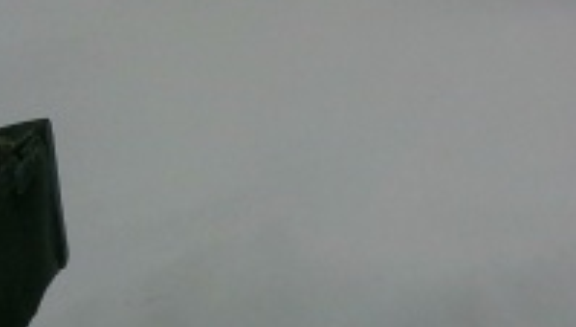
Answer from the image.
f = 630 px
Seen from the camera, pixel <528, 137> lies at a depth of eight inches.
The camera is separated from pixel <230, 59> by ten inches.
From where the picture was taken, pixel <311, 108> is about nine inches away.
